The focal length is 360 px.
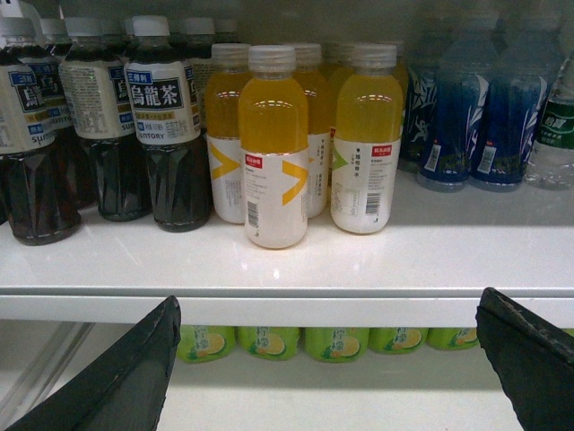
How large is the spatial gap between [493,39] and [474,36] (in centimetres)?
2.6

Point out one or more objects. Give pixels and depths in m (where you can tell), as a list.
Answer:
- water (558,126)
- white metal shelf (296,270): 0.330 m

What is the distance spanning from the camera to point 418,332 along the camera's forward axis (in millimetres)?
494

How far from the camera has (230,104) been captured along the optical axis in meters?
0.34

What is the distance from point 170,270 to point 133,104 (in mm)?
159

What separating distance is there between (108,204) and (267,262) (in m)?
0.20

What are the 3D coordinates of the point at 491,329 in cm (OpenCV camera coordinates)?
(5.1, 2.7, 9.1)

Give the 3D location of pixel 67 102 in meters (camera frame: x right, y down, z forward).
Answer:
(-0.225, -0.123, 0.354)

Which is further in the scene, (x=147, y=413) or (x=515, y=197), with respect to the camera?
(x=515, y=197)

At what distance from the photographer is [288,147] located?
312 millimetres

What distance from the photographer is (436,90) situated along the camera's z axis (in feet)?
1.53

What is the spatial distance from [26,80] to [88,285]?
190 mm

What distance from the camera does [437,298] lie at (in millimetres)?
312

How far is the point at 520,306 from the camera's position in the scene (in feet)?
0.28

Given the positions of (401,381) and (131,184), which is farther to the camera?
(401,381)

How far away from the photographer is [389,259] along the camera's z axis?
346mm

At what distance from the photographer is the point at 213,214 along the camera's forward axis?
0.42 metres

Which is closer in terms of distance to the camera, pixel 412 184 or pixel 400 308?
pixel 400 308
